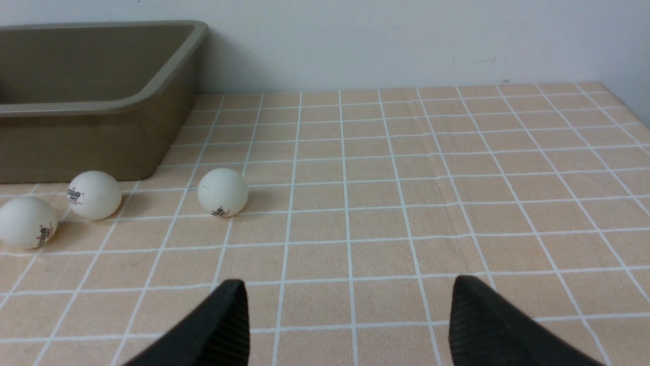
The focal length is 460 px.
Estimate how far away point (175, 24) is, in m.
0.52
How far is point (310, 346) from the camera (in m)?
0.28
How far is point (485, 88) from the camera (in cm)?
56.9
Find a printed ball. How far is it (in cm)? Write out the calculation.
Position in the image: (28, 215)
Edge pixels: (28, 196), (28, 248)
Size in pixels = 248 − 196 = 52 px
Real size ≈ 3.9 cm
Depth = focal length × real size / size in pixels = 460 × 3.9 / 52 = 34.5 cm
